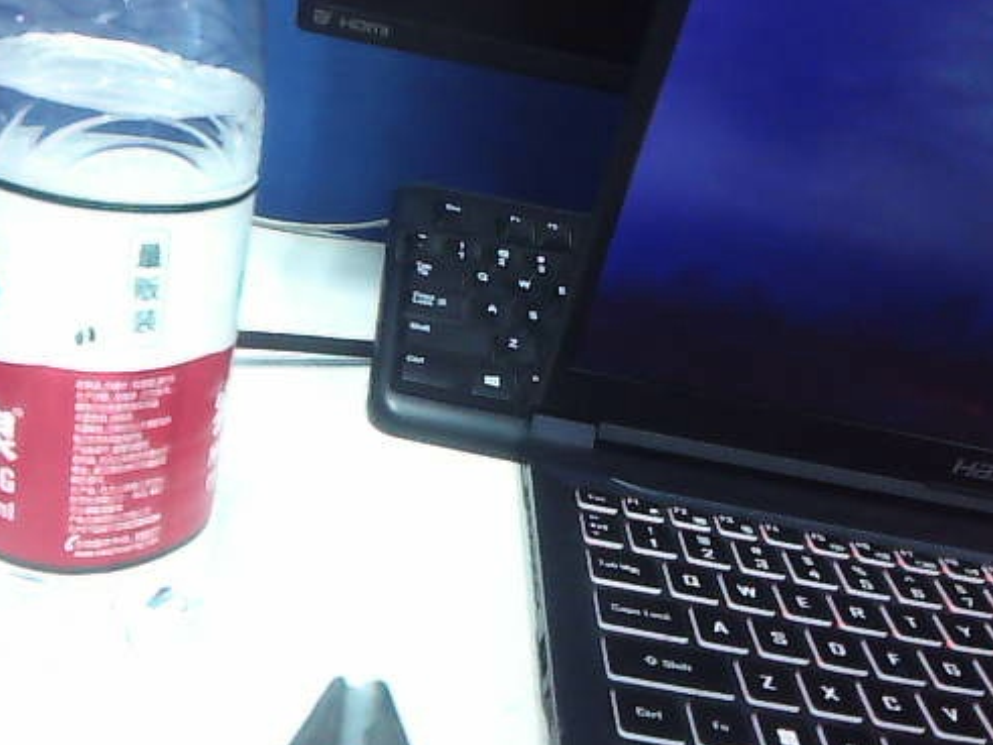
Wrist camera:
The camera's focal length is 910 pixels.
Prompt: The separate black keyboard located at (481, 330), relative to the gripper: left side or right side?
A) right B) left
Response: A)

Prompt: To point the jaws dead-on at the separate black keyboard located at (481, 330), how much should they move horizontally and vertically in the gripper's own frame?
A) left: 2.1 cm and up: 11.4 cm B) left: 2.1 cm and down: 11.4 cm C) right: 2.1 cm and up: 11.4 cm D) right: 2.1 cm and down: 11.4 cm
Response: D)

